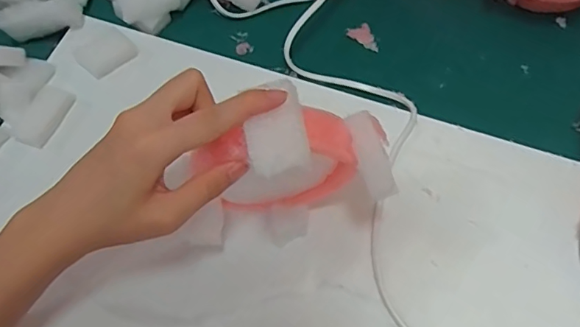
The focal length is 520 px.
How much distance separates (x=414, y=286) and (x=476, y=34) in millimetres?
249

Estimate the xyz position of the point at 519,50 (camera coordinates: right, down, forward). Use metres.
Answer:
(0.205, -0.101, 0.461)

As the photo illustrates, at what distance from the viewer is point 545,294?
35.1 centimetres

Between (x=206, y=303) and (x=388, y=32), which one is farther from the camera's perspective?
(x=388, y=32)

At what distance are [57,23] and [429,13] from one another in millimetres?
329

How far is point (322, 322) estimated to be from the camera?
33.9 centimetres

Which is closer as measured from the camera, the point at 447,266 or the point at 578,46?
the point at 447,266

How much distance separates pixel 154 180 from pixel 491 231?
0.243 meters

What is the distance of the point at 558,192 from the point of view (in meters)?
0.386

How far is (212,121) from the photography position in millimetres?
255

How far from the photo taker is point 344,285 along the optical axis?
0.350 meters

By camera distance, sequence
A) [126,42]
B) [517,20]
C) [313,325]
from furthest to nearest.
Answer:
[517,20]
[126,42]
[313,325]

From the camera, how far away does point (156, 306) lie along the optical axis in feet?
1.099

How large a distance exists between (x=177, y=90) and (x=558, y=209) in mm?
288

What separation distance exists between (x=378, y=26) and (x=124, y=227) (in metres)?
0.306

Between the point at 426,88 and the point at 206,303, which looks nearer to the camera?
the point at 206,303

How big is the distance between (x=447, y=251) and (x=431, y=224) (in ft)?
0.072

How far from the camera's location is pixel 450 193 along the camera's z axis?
0.385 m

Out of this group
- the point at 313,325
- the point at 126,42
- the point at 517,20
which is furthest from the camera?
the point at 517,20

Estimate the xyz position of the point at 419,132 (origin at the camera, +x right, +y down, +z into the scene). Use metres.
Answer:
(0.102, -0.024, 0.407)

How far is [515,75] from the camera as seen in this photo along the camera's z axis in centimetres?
45.1

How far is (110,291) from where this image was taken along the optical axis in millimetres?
338

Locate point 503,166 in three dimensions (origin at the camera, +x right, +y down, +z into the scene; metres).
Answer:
(0.164, 0.003, 0.396)
